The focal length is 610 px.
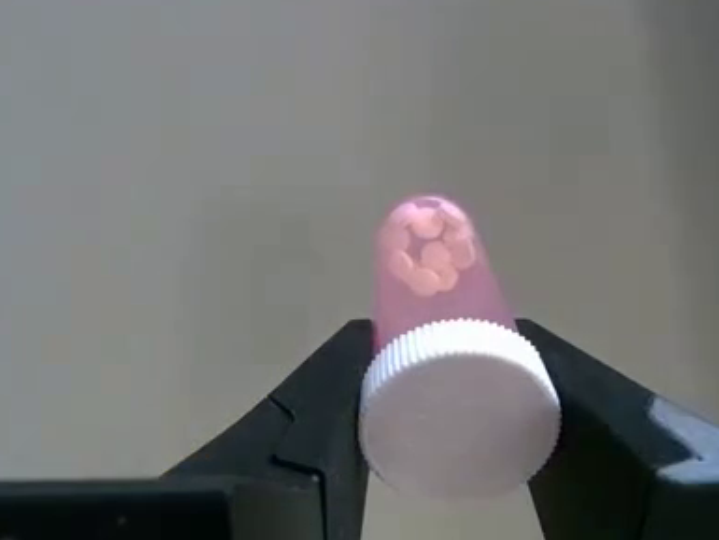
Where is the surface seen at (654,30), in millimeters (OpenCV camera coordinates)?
(76, -61, 150)

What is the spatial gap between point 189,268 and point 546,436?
11.9 cm

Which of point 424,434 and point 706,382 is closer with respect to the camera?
point 424,434

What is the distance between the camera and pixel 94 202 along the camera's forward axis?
170 mm

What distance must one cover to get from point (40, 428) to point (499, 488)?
0.152 meters

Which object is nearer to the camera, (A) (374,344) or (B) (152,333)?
(A) (374,344)

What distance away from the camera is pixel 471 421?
7.7 centimetres

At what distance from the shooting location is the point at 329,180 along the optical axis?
164 millimetres

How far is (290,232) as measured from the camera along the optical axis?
167 millimetres

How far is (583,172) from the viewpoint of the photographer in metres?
0.158

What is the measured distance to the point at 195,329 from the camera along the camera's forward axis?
0.572 ft

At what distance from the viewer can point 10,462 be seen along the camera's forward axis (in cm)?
18.6

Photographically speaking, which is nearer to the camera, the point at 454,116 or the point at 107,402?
the point at 454,116

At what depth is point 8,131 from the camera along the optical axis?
6.65 inches

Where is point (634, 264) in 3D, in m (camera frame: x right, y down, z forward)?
(0.074, -0.002, 0.160)

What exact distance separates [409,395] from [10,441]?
0.157 metres

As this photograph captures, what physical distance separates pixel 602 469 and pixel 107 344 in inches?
5.80
